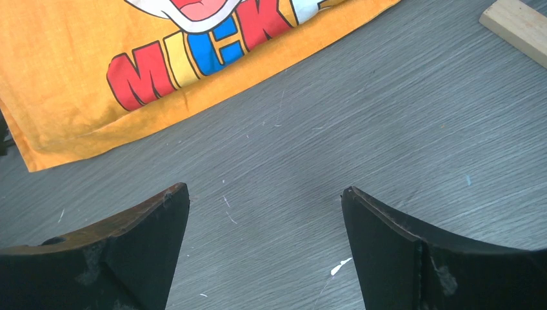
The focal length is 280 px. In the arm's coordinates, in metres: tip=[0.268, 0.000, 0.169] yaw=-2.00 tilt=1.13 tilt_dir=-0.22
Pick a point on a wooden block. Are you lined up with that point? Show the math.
Wooden block: pixel (513, 20)
Going straight down, the gripper lands at: (326, 205)
Error right in the picture ≈ 0.176 m
Error up in the picture ≈ 0.156 m
Picture right, in the arm's axes = (cos(yaw), sin(yaw)) = (cos(-2.00), sin(-2.00)) = (-0.416, -0.909)
Picture up, in the arm's axes = (-sin(yaw), cos(yaw)) = (0.909, -0.416)
Move = error right * picture right + error up * picture up = 0.176 * (-0.416, -0.909) + 0.156 * (0.909, -0.416) = (0.069, -0.225) m
Goal = tip + move = (0.268, 0.000) + (0.069, -0.225) = (0.337, -0.225) m
Length of the move = sqrt(0.069^2 + (-0.225)^2) = 0.235 m
Lined up (within 0.02 m)? 0.235 >= 0.02, so no
